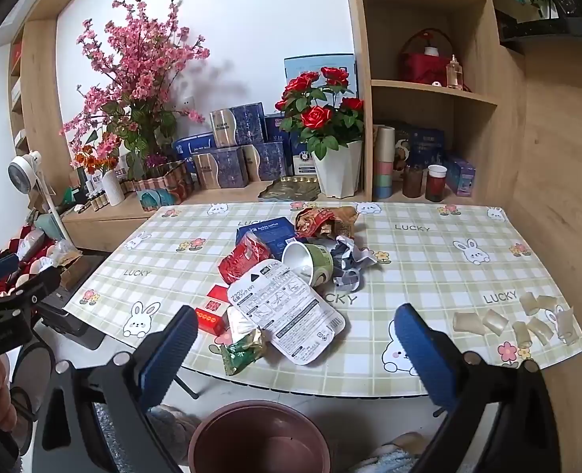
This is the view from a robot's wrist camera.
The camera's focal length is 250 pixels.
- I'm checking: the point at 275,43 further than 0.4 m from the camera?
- yes
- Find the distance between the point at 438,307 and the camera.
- Roughly 35.0 cm from the viewpoint.
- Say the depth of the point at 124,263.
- Maybe 56.6 cm.
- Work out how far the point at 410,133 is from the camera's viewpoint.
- It's 77.6 cm away.
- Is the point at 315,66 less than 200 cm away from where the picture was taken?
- yes
